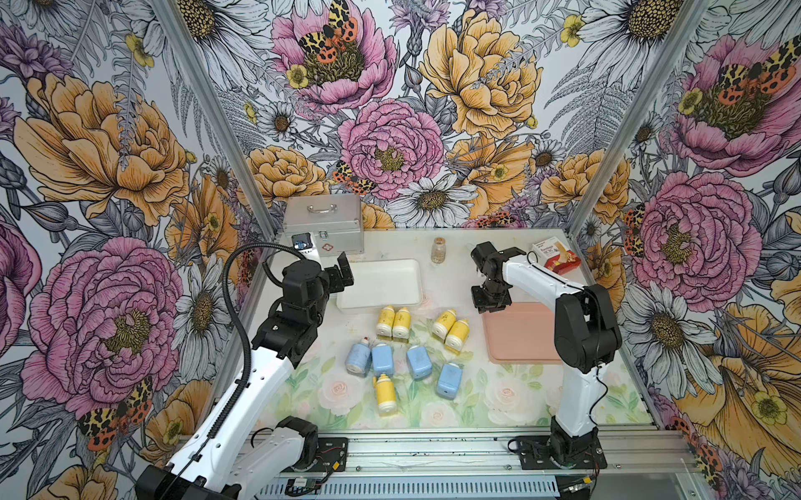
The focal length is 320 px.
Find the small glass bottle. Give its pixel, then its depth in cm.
(438, 250), 111.6 cm
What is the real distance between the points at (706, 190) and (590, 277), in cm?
49.8
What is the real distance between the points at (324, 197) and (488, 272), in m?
0.686
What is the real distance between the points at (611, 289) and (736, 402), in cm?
44.4
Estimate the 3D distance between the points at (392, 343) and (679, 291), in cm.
76.0
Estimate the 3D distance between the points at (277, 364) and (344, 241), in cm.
67.3
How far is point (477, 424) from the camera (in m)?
0.801
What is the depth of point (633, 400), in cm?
84.0
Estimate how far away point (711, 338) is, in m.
0.708
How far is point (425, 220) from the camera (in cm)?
125.1
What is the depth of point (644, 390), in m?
0.905
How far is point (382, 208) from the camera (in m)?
1.205
